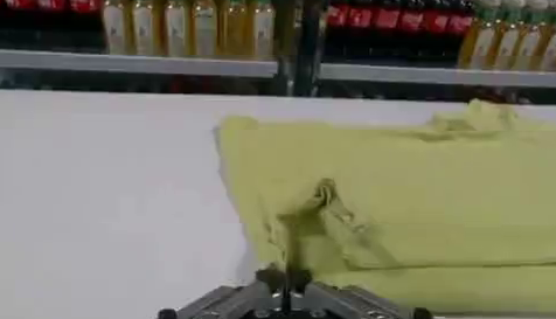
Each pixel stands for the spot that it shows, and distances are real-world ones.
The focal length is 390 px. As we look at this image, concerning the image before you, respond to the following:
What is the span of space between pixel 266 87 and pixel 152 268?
1001 mm

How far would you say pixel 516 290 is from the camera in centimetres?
23.2

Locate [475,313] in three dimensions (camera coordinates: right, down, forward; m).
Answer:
(0.113, 0.088, 0.219)

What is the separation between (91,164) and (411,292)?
0.882ft

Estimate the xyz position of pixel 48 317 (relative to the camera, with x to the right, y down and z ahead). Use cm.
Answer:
(-11.6, 7.9, 18.3)

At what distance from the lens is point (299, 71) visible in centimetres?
95.8

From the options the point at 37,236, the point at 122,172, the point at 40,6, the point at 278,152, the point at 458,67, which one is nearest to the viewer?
the point at 37,236

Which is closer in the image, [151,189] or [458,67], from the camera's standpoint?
[151,189]

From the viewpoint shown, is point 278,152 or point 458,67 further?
point 458,67

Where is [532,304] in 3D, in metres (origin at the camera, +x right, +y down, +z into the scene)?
(0.147, 0.084, 0.225)

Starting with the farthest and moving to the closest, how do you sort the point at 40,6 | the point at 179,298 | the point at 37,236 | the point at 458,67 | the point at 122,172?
the point at 458,67 > the point at 40,6 > the point at 122,172 > the point at 37,236 > the point at 179,298

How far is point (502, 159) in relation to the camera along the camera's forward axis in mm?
410

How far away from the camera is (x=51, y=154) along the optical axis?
331mm

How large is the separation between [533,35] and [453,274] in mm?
1176

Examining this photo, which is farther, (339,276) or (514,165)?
(514,165)

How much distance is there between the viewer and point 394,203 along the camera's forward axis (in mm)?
293

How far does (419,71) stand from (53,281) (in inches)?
42.90

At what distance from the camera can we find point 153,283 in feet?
0.695

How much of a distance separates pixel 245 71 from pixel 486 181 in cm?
76.1

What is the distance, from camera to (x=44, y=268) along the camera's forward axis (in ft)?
0.697

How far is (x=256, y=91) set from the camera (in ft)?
4.026

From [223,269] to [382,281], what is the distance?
0.092m

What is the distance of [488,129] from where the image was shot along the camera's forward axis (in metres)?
0.484
